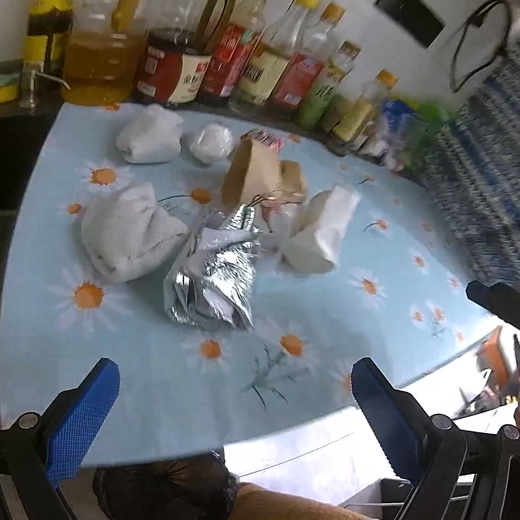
Is the gripper opening of 8.5 cm too narrow to fit around the crushed white cup?
A) Yes B) No
Answer: B
In the frame, is the crushed white cup to the right or to the left of the crumpled silver foil bag at pixel (214, 273)?
A) right B) left
Answer: A
What displacement of the crushed white cup at pixel (323, 234), in camera-frame left/right, up/down and forward/back, would make it coincide with the brown paper bag at pixel (253, 174)?
A) left: 6 cm; down: 5 cm; back: 1 cm B) right: 6 cm; down: 5 cm; back: 1 cm C) right: 6 cm; up: 5 cm; back: 1 cm D) left: 6 cm; up: 5 cm; back: 1 cm
Answer: D
If the robot picked up the crumpled silver foil bag at pixel (214, 273), which way would it have to carry it in the image to reach the brown paper bag at pixel (253, 174), down or up?
A) up B) down
Answer: A
